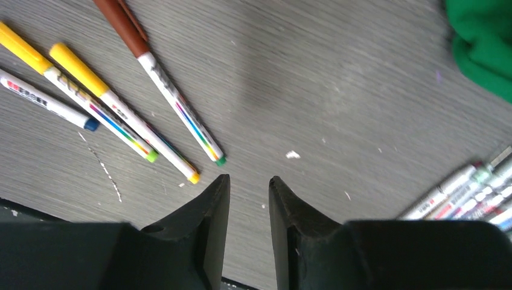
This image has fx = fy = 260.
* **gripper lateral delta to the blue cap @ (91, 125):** 0.126 m to the left
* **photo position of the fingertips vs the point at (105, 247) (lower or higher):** Higher
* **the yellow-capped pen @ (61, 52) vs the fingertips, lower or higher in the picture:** Higher
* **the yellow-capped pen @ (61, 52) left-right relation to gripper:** Left
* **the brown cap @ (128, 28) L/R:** Left
